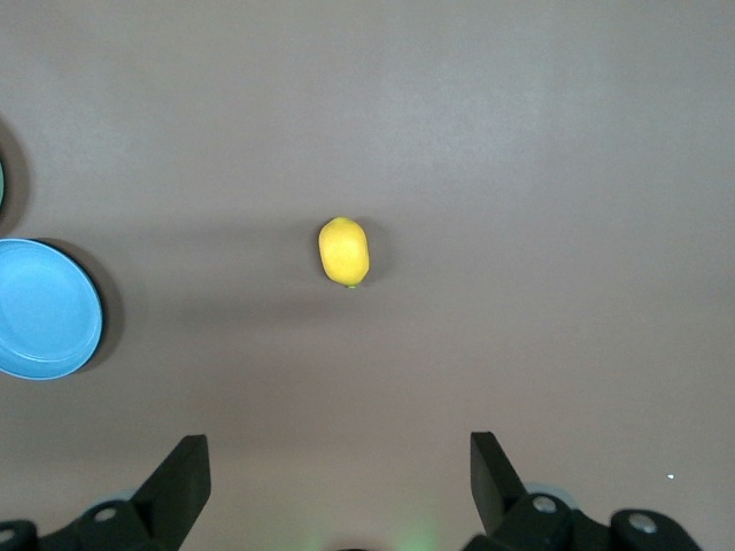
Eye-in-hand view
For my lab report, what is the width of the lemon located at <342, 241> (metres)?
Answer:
My estimate is 0.056 m.
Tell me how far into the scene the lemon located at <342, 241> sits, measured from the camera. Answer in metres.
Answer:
Its depth is about 0.528 m.
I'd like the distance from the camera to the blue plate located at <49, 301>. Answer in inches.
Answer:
It's about 23.7 in away.
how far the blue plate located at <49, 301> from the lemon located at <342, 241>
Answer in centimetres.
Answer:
Approximately 42.0 cm.
